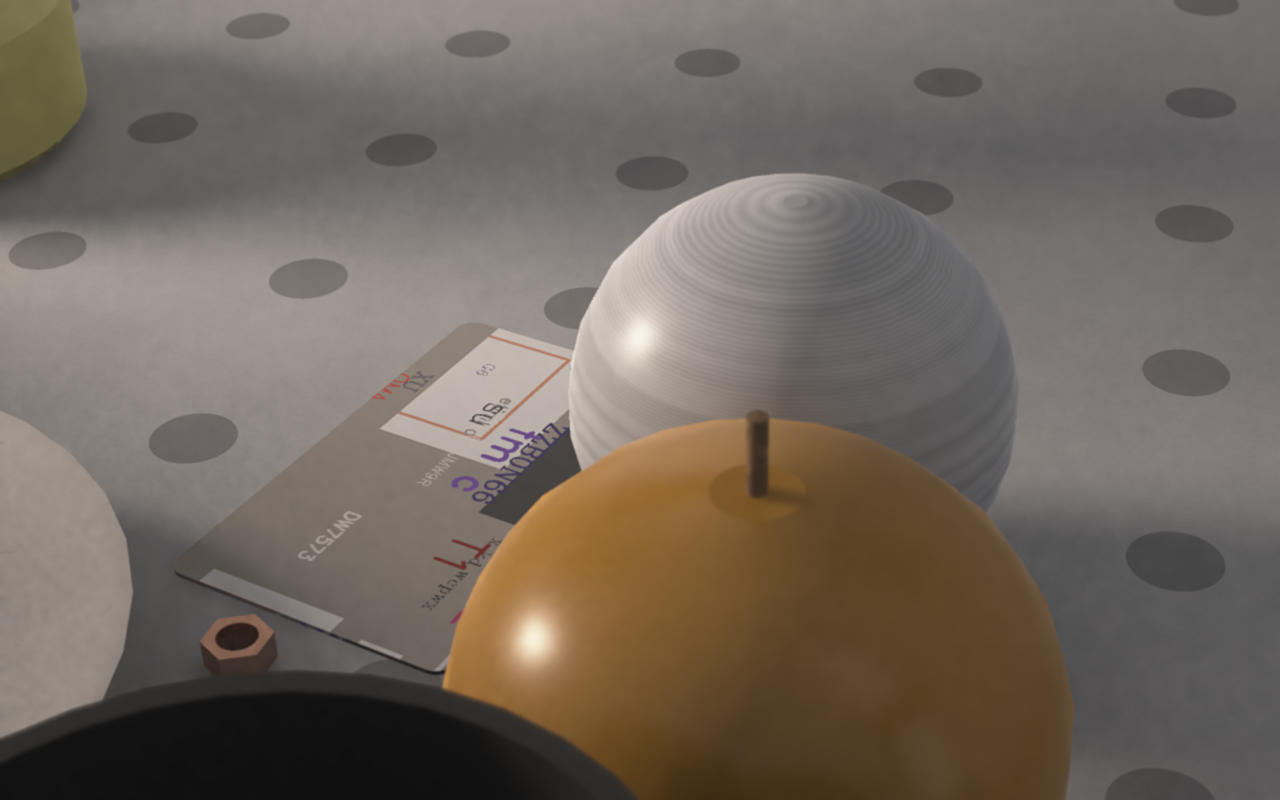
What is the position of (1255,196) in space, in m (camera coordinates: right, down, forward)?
(0.126, -0.042, 0.437)

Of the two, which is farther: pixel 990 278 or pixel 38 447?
pixel 990 278

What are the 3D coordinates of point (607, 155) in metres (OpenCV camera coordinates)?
(-0.007, -0.052, 0.459)

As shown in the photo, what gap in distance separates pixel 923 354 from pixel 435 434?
11.0 cm

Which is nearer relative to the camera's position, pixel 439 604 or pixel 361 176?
pixel 439 604

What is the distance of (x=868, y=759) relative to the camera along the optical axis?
0.222 m

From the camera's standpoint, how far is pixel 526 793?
199mm

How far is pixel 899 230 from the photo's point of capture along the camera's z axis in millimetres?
300

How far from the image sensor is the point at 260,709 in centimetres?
20.3

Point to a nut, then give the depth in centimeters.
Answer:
(239, 638), 32.5 centimeters

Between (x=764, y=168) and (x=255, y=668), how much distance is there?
0.181 m

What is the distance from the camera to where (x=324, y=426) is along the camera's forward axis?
1.232 ft

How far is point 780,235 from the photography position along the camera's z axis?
295 mm

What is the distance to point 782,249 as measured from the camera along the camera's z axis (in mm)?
293

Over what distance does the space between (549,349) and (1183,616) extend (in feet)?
0.416

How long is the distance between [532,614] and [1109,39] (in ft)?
1.023

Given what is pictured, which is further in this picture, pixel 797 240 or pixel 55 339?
pixel 55 339

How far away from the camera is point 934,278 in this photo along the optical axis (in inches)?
11.69
